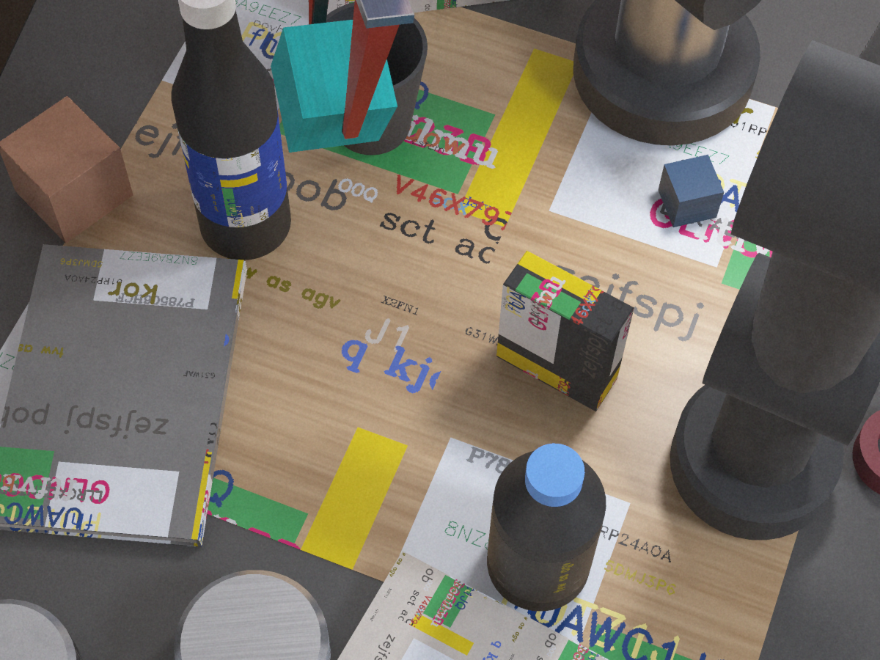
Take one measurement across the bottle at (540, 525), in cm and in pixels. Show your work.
Actual size ≈ 5.8 cm
Endpoints: (491, 516), (598, 537)
Size in the image = √((598 − 491)² + (537 − 516)²) = 109 px
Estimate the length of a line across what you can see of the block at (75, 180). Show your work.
Actual size ≈ 7.6 cm
Endpoints: (32, 120), (102, 217)
Size in the image = √((102 − 32)² + (217 − 120)²) = 120 px
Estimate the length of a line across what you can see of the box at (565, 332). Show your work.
Actual size ≈ 8.3 cm
Endpoints: (501, 299), (621, 362)
Size in the image = √((621 − 501)² + (362 − 299)²) = 136 px
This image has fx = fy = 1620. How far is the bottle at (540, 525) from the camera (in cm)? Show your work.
Distance from the camera = focal length × actual size / size in the image = 1620 × 5.8 / 109 = 86.2 cm
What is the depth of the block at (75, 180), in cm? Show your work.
Distance from the camera = focal length × actual size / size in the image = 1620 × 7.6 / 120 = 102.6 cm
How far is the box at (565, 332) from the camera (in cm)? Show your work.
Distance from the camera = focal length × actual size / size in the image = 1620 × 8.3 / 136 = 98.9 cm
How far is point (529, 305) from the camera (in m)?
0.94
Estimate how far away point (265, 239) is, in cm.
103.2
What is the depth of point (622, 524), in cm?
96.2
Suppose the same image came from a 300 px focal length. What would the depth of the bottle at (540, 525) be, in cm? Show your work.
Distance from the camera = focal length × actual size / size in the image = 300 × 5.8 / 109 = 16.0 cm
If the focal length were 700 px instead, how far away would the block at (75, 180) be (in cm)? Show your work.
Distance from the camera = focal length × actual size / size in the image = 700 × 7.6 / 120 = 44.3 cm
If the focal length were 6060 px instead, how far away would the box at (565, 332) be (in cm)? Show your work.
Distance from the camera = focal length × actual size / size in the image = 6060 × 8.3 / 136 = 369.8 cm
